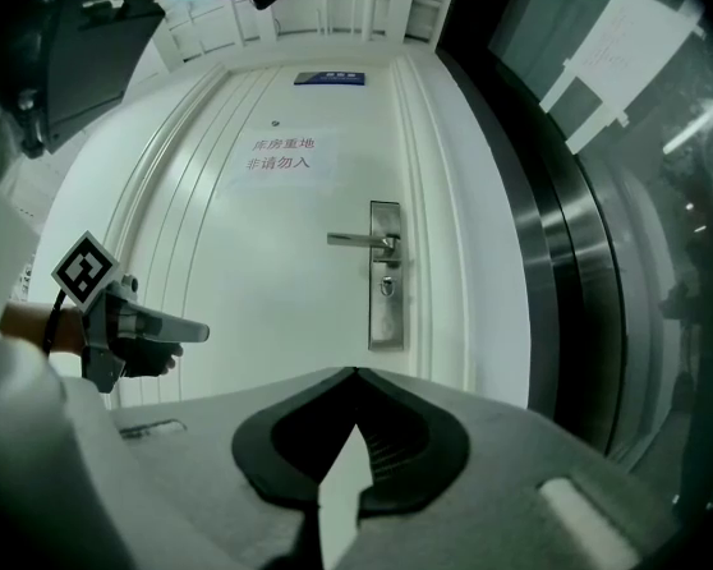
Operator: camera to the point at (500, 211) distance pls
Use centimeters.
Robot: 40.8 cm or so.
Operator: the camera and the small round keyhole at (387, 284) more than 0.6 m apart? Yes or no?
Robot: no
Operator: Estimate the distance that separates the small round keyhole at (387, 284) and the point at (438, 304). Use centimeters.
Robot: Close to 10.9 cm.
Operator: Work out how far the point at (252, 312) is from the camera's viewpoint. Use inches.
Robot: It's 14.8 in away.
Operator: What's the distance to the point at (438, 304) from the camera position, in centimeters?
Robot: Close to 35.6 cm.
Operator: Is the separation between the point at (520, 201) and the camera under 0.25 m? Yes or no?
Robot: no
